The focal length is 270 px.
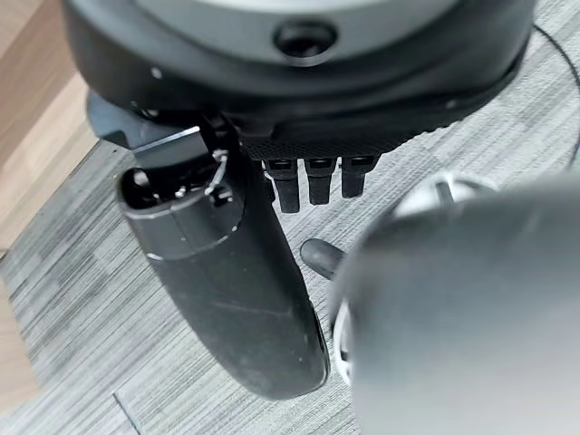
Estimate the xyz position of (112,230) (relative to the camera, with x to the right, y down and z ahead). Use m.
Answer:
(-0.451, 0.009, 0.702)

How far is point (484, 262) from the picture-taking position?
0.080 m

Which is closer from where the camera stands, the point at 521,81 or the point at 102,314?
the point at 521,81

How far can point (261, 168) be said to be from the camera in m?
0.090

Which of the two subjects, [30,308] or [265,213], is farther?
[30,308]

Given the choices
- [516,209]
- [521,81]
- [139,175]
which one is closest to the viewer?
[139,175]

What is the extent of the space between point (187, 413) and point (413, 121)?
0.783 meters

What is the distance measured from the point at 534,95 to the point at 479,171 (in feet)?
0.562

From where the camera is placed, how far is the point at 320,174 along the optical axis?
117 mm

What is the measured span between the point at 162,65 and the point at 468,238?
9.3 centimetres

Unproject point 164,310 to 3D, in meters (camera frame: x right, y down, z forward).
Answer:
(-0.300, 0.200, 0.660)

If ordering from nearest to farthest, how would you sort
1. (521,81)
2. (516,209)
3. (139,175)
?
(139,175), (516,209), (521,81)

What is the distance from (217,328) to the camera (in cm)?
6.9

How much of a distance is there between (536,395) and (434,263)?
39mm

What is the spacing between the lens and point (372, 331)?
0.102m

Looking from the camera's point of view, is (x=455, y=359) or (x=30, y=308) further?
(x=30, y=308)

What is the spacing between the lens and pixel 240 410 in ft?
2.001

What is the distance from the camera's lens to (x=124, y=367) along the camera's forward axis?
0.682 meters

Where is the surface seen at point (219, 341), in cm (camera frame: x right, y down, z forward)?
(-1.8, 3.0, 7.2)

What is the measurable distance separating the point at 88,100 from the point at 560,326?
115mm

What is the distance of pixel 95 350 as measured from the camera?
0.704 m

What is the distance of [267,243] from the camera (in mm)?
69

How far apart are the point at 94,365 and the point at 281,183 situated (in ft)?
2.781
